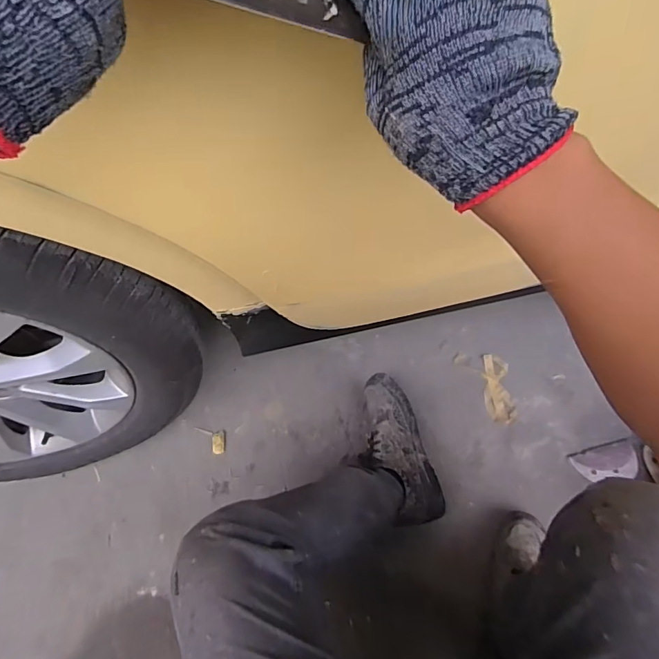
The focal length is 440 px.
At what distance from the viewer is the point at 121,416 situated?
727 mm

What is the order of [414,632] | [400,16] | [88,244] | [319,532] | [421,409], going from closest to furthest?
[400,16] → [88,244] → [319,532] → [414,632] → [421,409]

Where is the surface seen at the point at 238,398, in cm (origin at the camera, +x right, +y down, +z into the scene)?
(-19.1, 14.1, 92.1)

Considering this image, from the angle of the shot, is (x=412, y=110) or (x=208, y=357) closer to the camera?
(x=412, y=110)

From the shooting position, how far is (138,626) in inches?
28.30

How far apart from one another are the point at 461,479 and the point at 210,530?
513 mm

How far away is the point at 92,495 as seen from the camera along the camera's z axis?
0.805 metres

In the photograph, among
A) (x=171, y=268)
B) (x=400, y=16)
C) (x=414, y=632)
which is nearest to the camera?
(x=400, y=16)

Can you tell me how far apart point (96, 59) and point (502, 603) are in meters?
0.791

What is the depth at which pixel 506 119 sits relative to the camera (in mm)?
197

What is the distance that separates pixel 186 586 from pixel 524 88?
52.0 cm

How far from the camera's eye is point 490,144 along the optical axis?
200mm

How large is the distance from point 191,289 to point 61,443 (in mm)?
488

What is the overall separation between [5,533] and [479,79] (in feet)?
3.221

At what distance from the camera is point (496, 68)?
18.2 centimetres

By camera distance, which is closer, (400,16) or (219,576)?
(400,16)

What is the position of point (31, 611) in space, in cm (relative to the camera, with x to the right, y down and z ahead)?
(-48.4, 45.4, 71.8)

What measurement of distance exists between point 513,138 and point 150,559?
841mm

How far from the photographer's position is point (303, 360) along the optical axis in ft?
3.113

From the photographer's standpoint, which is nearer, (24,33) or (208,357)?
(24,33)

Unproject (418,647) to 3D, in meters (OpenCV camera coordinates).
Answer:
(0.141, 0.511, 0.758)

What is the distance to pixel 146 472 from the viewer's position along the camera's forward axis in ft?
2.728

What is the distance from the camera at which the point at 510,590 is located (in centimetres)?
68.8
